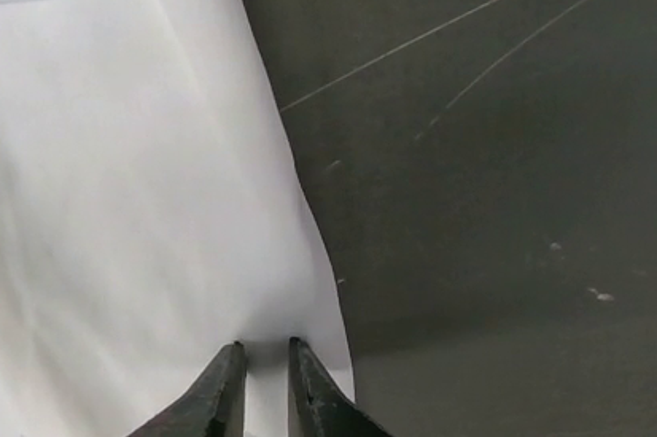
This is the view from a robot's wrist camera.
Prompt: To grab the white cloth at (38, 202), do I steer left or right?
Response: Left.

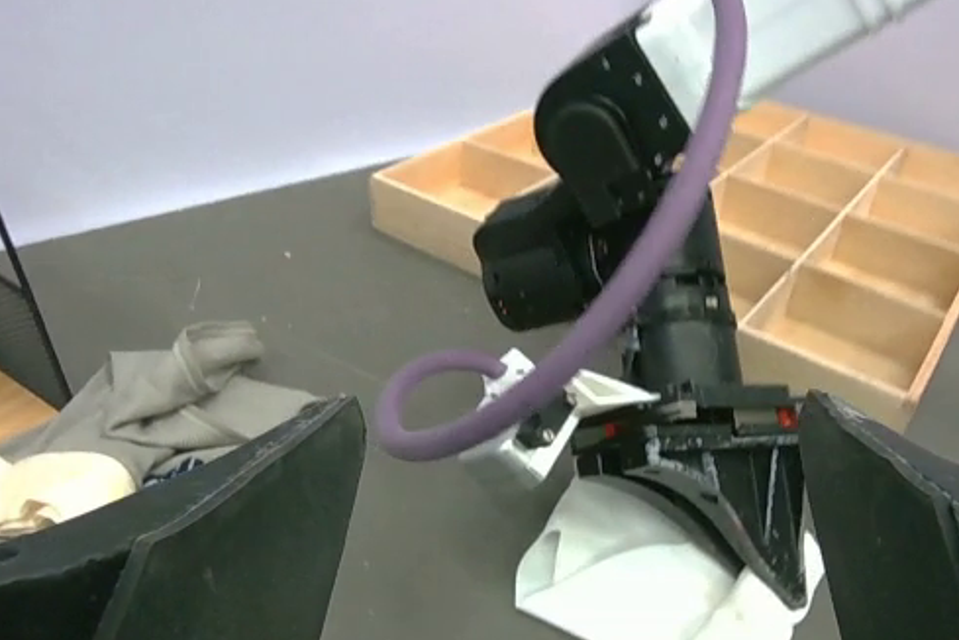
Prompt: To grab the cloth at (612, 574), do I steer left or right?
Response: Right.

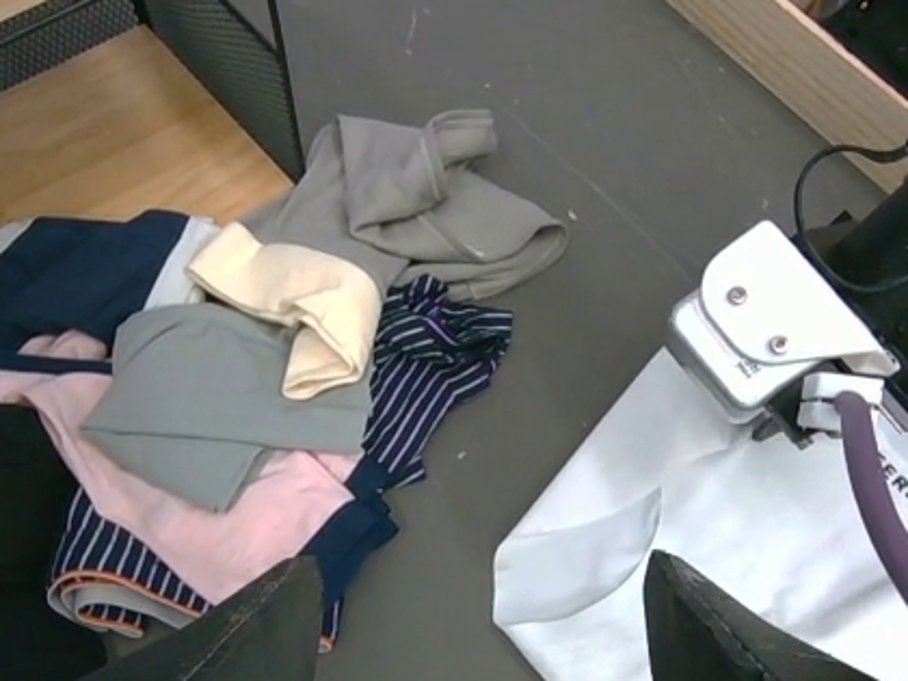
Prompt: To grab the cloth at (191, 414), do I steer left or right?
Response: Left.

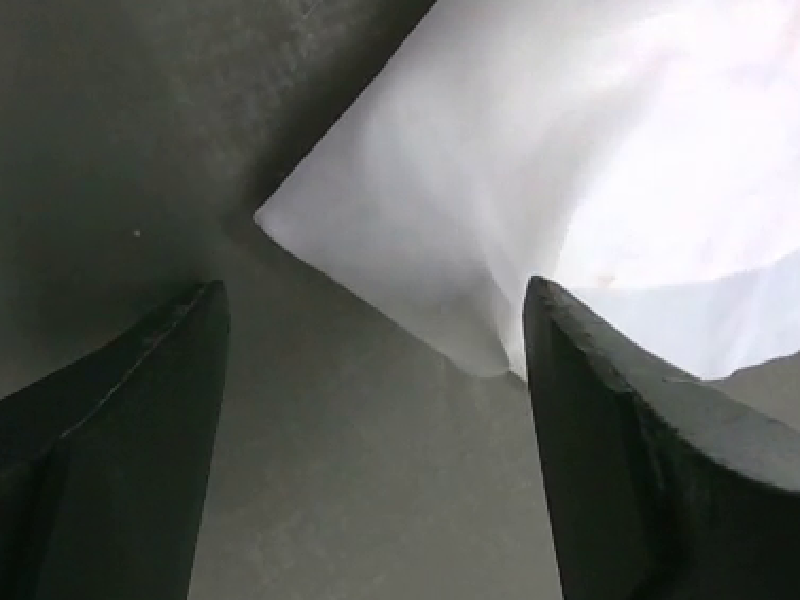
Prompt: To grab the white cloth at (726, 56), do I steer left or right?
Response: Right.

